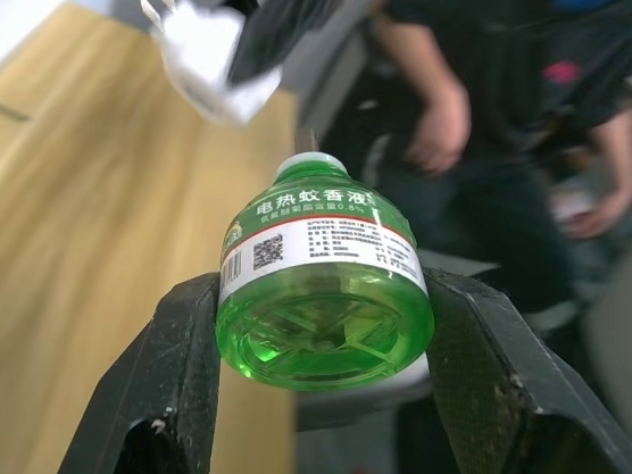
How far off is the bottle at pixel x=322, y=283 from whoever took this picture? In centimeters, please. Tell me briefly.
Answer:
Relative to the camera, the bottle at pixel x=322, y=283 sits at a depth of 7.6 cm.
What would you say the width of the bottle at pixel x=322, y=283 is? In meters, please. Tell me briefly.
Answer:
The bottle at pixel x=322, y=283 has a width of 0.040 m.
